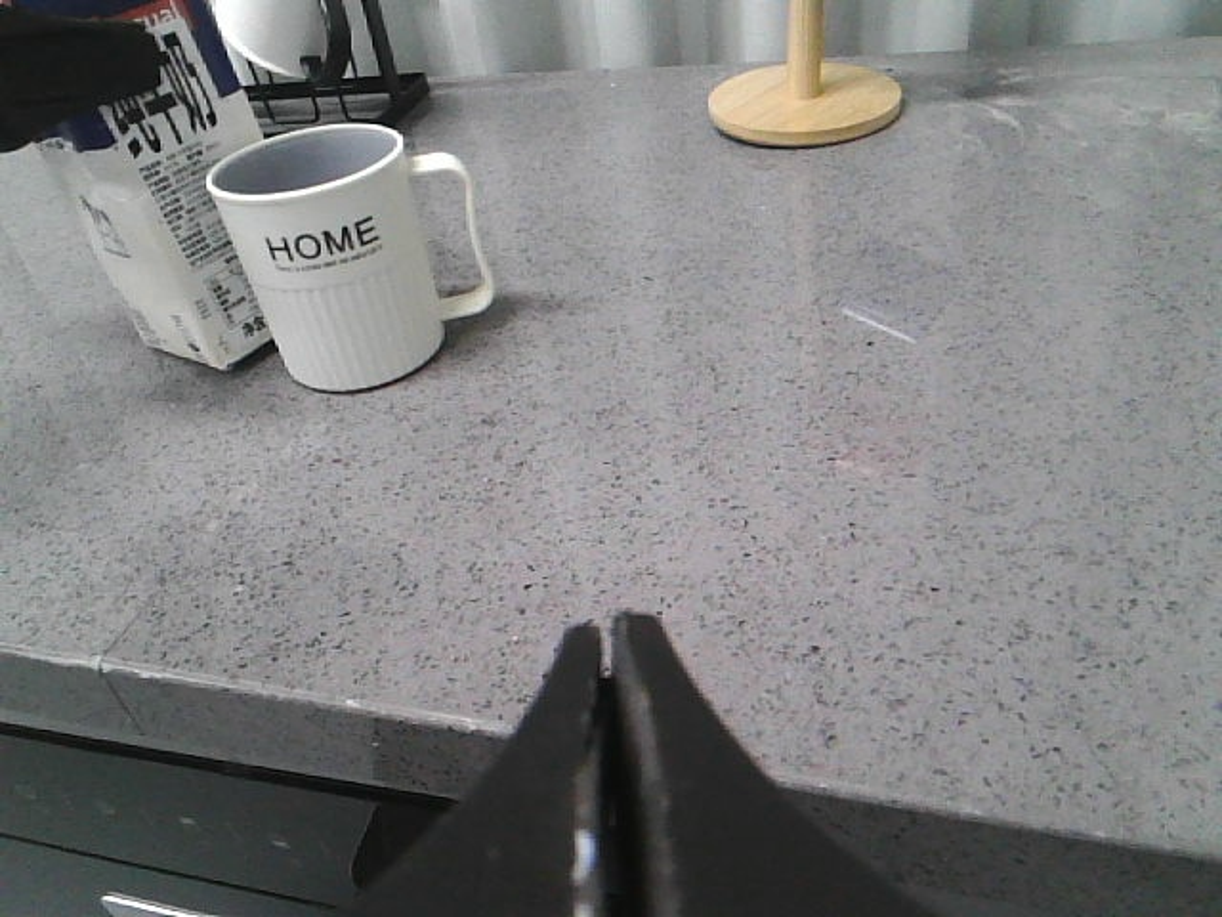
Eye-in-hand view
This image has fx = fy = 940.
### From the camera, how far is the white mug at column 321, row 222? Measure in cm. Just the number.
37.6

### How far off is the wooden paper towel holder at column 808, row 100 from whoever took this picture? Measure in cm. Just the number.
63.0

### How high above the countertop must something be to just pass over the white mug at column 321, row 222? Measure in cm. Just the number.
9.6

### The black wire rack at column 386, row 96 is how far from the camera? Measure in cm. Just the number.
77.9

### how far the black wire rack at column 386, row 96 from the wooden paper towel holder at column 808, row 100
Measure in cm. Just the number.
35.4

